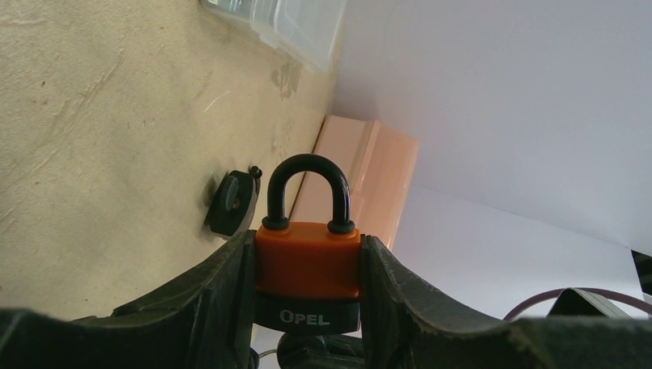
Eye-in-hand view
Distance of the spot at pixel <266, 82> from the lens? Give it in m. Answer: I'd estimate 0.331m.
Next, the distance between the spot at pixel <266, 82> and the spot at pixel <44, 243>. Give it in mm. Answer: It comes to 235mm.
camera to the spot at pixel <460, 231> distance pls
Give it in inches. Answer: Depth: 37.7in.
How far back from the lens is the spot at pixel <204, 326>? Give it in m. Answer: The depth is 0.074m.
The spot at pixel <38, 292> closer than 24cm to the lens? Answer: yes
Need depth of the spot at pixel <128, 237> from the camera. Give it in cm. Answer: The camera is 19.1cm from the spot at pixel <128, 237>.
